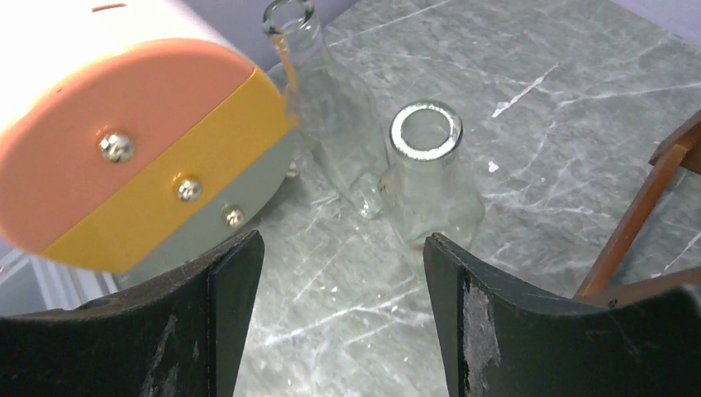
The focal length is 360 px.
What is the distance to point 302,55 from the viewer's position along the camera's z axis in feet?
0.65

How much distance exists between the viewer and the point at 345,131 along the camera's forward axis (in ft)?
0.82

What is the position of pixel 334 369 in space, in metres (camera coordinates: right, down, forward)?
(-0.023, 0.173, 0.360)

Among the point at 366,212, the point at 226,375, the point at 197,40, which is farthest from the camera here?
the point at 366,212

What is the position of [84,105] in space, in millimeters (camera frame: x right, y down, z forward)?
(-170, -57, 221)

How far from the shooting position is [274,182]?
1.305 feet

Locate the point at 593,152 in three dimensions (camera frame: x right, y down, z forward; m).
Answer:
(0.256, -0.048, 0.386)

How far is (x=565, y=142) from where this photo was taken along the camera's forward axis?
1.300 feet

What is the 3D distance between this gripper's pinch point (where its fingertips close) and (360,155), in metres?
0.15

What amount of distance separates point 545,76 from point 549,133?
0.08 metres

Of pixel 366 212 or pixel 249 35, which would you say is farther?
pixel 249 35

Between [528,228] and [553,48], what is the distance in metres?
0.24

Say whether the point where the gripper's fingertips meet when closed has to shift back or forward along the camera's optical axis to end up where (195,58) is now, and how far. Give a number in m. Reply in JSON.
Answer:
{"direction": "forward", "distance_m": 0.099}

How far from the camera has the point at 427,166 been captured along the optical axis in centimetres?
15.3

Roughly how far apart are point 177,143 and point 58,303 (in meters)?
0.34

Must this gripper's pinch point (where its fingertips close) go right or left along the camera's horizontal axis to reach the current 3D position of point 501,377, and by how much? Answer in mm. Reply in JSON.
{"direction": "right", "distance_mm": 34}

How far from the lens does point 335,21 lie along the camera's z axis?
0.53 metres

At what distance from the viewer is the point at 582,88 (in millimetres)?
415

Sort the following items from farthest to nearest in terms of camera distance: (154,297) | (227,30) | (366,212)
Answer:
(227,30), (366,212), (154,297)

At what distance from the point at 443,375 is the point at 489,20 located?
0.44 metres

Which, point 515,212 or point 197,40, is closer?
point 197,40

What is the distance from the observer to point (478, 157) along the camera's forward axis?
0.41 m

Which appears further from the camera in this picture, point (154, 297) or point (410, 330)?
point (410, 330)

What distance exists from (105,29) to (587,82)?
0.47 m

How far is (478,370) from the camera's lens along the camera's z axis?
0.08 meters

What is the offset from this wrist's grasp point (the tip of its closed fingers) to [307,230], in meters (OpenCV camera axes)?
(-0.053, 0.020, 0.271)

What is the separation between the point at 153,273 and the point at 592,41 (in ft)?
1.86
